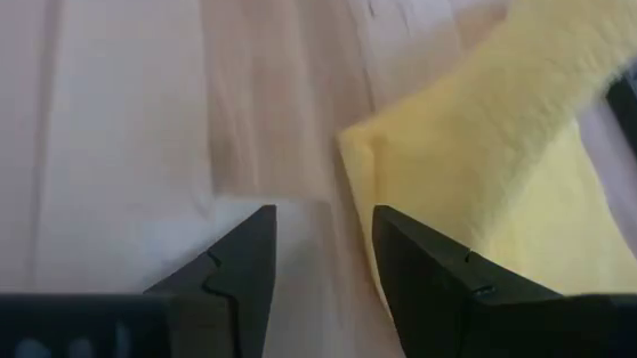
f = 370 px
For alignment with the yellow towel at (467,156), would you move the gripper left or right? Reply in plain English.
From the hand's current position, the yellow towel at (467,156) is to the right.
